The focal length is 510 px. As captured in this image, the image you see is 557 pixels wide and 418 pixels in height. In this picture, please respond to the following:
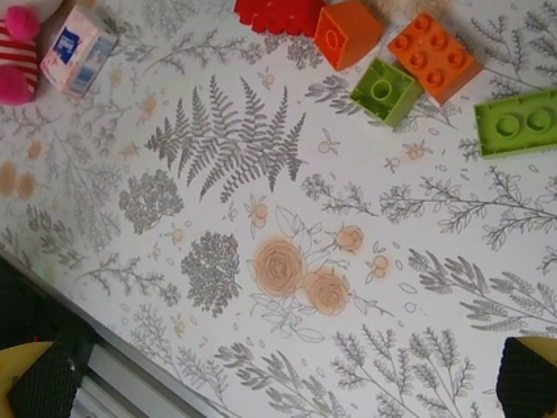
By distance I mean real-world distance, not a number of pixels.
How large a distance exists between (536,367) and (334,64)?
0.29 meters

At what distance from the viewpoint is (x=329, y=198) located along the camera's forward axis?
1.142 feet

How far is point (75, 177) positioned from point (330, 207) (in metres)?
0.28

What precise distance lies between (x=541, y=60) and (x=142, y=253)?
33.0 centimetres

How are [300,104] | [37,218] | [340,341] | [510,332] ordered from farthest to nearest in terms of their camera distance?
[37,218] → [300,104] → [340,341] → [510,332]

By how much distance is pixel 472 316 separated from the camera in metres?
0.29

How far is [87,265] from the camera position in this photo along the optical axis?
47.2 centimetres

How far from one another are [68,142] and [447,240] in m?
0.38

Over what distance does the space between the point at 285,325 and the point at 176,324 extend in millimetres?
100

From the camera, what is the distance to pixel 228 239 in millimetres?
390

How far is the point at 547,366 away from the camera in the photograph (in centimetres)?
8.1

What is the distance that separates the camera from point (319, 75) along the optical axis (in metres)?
0.36

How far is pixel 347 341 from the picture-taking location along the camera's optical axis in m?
0.33

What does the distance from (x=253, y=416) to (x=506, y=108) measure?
0.26m

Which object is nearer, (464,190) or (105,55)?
(464,190)

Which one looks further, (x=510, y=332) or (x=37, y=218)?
(x=37, y=218)

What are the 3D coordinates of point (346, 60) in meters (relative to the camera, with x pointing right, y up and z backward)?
(0.046, 0.099, -0.337)

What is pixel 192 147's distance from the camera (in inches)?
16.44

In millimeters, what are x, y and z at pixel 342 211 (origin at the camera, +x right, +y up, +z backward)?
(43, -1, -343)

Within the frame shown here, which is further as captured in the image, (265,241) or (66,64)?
(66,64)

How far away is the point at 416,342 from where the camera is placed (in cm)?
31.1

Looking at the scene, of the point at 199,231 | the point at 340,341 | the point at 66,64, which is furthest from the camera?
the point at 66,64

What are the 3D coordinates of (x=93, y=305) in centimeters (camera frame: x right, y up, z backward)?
(-16.4, -8.6, -46.2)
